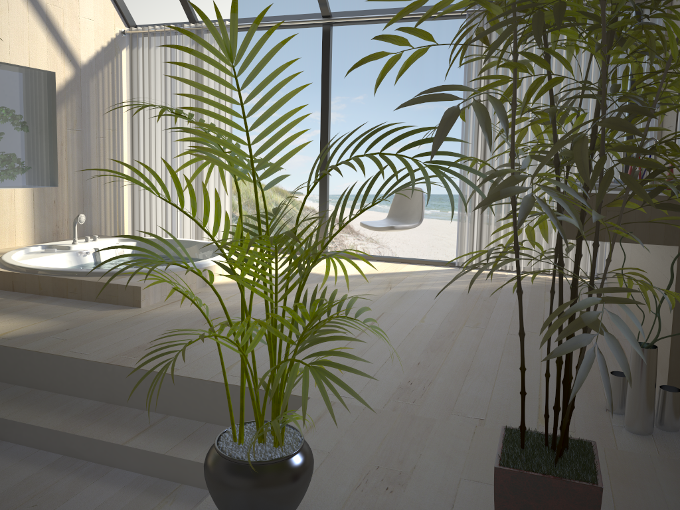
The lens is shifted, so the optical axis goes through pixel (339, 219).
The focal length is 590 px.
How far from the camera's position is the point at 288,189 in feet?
50.0

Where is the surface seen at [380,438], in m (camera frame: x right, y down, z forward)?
(0.13, 0.69, 1.85)

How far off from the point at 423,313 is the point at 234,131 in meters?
12.0

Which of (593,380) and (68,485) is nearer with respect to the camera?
(68,485)

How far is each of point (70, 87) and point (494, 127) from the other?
11.9ft

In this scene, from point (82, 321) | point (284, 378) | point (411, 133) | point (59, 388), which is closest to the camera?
point (411, 133)

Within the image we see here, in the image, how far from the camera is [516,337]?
2982 millimetres

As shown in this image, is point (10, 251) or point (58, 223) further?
point (58, 223)

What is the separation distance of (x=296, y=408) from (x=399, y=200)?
2813 mm

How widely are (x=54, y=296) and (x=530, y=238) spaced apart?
123 inches

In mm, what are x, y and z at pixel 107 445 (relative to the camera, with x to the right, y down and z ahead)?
(-850, 823, 2146)

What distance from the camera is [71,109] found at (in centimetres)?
516

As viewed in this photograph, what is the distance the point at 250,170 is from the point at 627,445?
1.48m

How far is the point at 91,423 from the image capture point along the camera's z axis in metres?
2.29

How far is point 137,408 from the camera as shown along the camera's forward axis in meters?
2.43

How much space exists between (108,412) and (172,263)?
1548 millimetres

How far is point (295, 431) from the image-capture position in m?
1.43

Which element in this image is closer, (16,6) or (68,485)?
(68,485)

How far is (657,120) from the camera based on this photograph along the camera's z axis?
130 inches

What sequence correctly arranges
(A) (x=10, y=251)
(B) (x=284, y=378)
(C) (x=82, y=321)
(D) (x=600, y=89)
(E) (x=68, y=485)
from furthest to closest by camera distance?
1. (A) (x=10, y=251)
2. (C) (x=82, y=321)
3. (E) (x=68, y=485)
4. (B) (x=284, y=378)
5. (D) (x=600, y=89)

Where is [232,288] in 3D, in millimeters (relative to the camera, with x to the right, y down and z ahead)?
(-719, 461, 3940)

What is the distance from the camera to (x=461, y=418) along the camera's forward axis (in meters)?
2.02

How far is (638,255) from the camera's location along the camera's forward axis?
9.64ft
